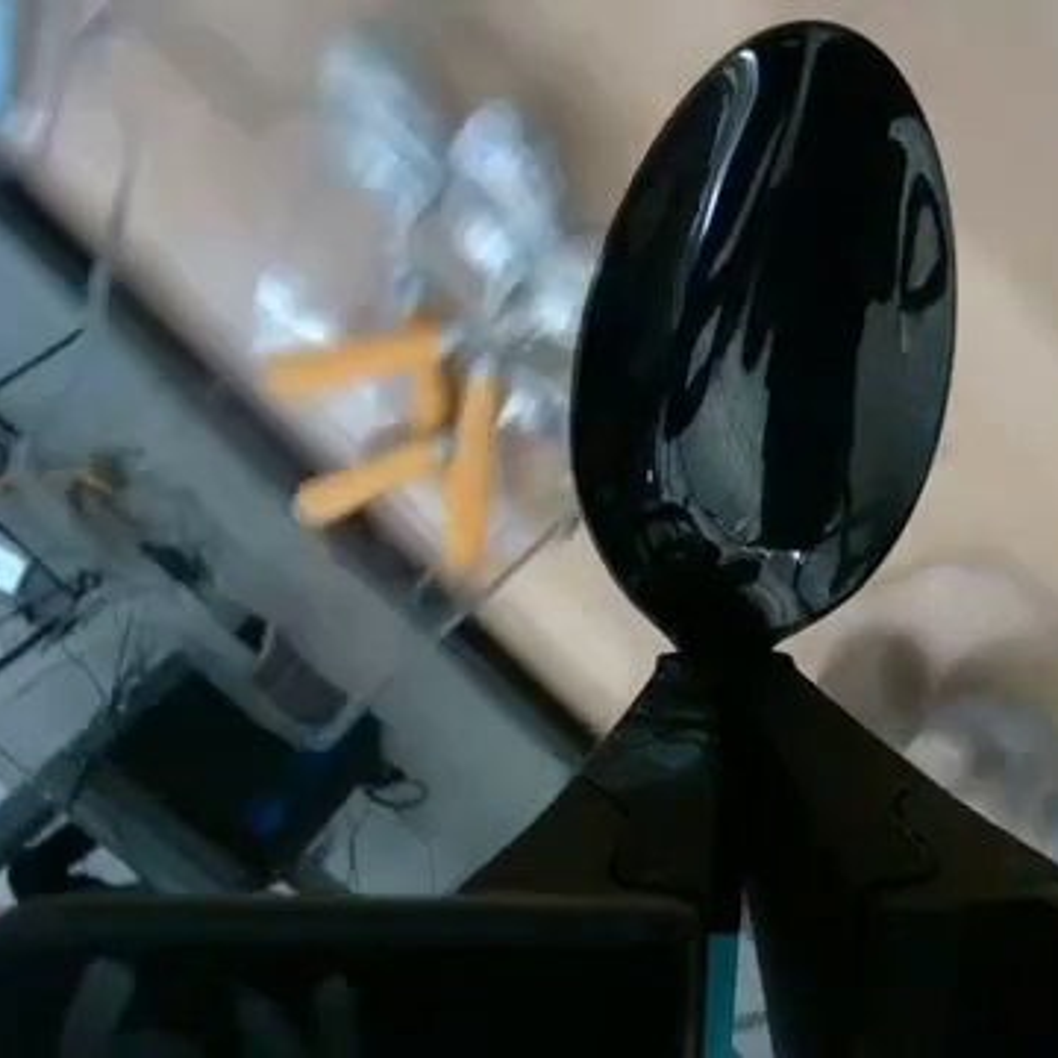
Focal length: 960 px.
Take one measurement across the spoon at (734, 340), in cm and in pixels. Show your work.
True size: about 3.8 cm
Edge pixels: (582, 317), (948, 373)
Size in pixels = sqrt((948 - 582)^2 + (373 - 317)^2) = 370 px
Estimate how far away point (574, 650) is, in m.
0.45
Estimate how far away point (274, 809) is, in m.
2.31
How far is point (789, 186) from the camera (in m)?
0.09
